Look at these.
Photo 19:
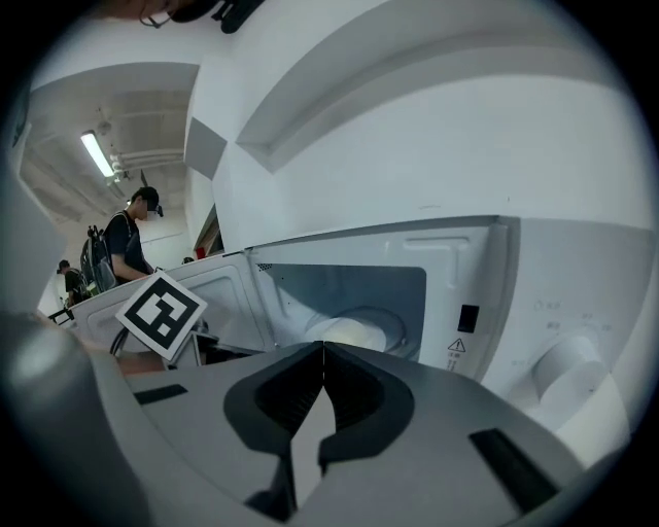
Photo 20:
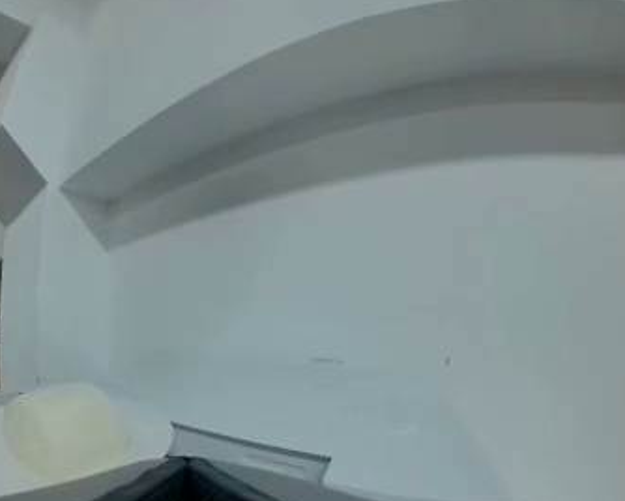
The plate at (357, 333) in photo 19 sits 25.2 cm from the camera.
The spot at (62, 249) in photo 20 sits 52.2 cm from the camera.
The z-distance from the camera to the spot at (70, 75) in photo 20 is 63.1 cm.
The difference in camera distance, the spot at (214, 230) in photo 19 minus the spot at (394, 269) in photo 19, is 141.5 cm.
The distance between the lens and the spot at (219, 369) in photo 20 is 47.4 cm.
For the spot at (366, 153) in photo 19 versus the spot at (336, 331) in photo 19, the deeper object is the spot at (366, 153) in photo 19.
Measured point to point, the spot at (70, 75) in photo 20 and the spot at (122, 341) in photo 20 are 85.3 cm apart.
